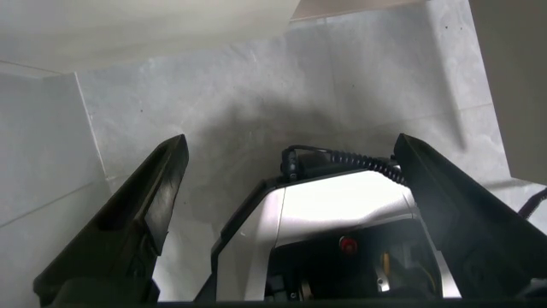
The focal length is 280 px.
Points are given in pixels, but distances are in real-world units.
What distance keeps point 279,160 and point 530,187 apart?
0.691 meters

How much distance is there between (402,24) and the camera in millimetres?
599

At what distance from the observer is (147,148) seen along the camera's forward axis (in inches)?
24.18

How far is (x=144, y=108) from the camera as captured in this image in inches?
23.26

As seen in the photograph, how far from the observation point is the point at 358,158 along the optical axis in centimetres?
45.2

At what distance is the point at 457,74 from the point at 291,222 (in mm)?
541

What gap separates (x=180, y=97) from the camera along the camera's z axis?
1.949ft

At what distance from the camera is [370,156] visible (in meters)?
0.668

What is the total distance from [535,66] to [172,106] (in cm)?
66.6

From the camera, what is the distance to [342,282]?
465 millimetres

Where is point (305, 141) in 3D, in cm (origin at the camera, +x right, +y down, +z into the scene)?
(7.8, -3.8, 64.7)

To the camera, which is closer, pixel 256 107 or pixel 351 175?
pixel 351 175

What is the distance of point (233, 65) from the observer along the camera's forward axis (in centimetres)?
59.0

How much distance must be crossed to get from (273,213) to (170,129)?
0.320 meters

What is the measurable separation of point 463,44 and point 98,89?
0.801 m

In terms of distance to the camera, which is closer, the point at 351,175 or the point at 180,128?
the point at 351,175

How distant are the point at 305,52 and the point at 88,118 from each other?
1.576ft

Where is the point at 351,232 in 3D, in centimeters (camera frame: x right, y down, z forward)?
(13.1, 12.2, 45.6)

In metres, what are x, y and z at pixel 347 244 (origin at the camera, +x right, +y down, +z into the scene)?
(0.124, 0.141, 0.455)

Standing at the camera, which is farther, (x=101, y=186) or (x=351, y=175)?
(x=101, y=186)

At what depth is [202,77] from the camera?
589 mm
